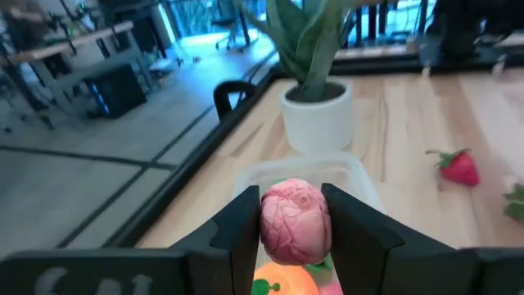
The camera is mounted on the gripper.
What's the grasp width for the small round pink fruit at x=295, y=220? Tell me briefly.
2.3 cm

